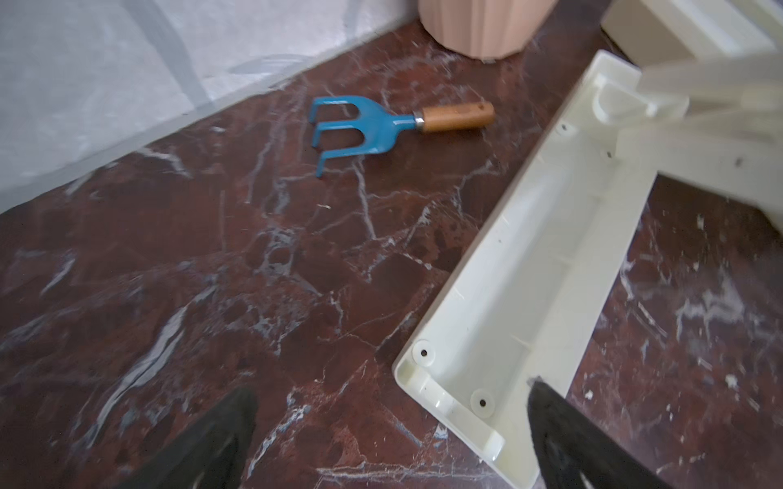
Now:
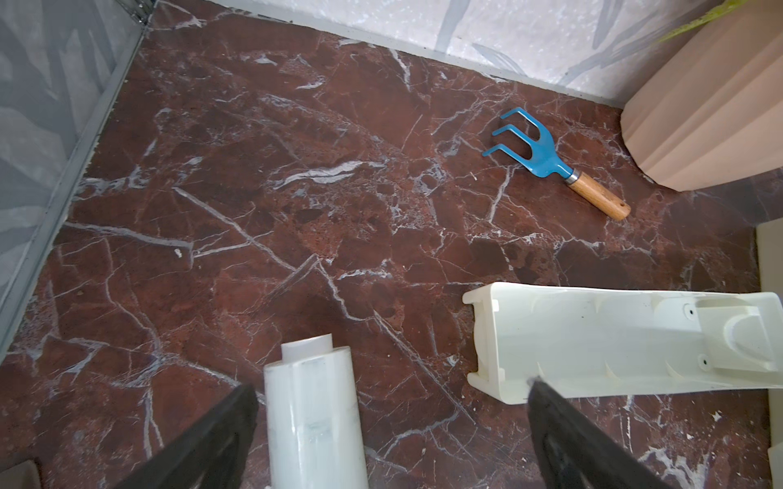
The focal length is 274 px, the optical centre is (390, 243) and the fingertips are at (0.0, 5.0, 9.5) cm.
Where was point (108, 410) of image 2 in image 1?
out of view
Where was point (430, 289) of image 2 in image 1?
[363, 376]
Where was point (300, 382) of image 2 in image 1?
out of view
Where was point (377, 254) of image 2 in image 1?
[276, 397]
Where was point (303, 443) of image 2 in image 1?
out of view
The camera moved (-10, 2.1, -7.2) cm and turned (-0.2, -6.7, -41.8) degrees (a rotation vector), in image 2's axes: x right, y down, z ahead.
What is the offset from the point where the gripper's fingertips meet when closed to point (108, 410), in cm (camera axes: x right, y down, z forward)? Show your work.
Match in image 1: out of view, so can't triangulate
Depth ≈ 21.6 cm
Right of the camera ≈ -22.3 cm
Down from the camera ≈ 12.4 cm
Offset = (right, down, depth) − fingertips = (-22.3, 12.4, 21.6) − (0.0, 5.0, 9.5) = (-22.3, 7.4, 12.1) cm
Would the fingertips close on that exact spot? no
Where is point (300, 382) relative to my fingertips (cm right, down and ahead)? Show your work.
Match in image 1: out of view, so can't triangulate
Depth ≈ 19.4 cm
Right of the camera ≈ -6.3 cm
Down from the camera ≈ 9.2 cm
Offset = (right, down, depth) − fingertips = (-6.3, 9.2, 19.4) − (0.0, 5.0, 9.5) = (-6.3, 4.2, 9.9) cm
Would the fingertips close on that exact spot? no
